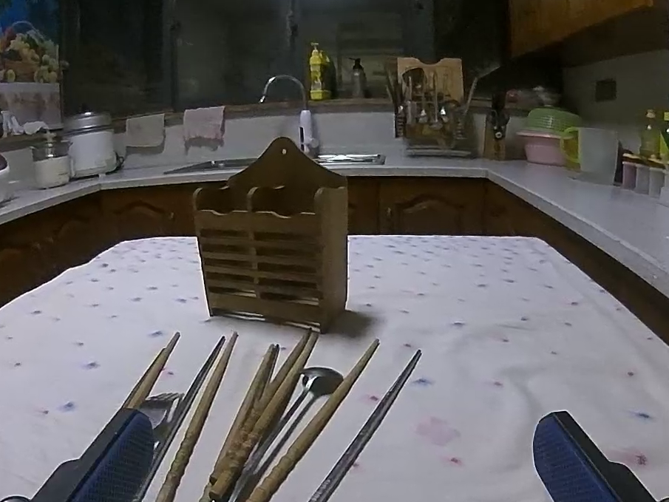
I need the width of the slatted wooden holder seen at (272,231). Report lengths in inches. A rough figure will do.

around 6 in

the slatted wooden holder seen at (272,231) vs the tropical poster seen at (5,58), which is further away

the tropical poster

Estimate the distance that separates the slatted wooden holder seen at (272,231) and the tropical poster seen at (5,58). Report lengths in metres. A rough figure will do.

around 2.19 m

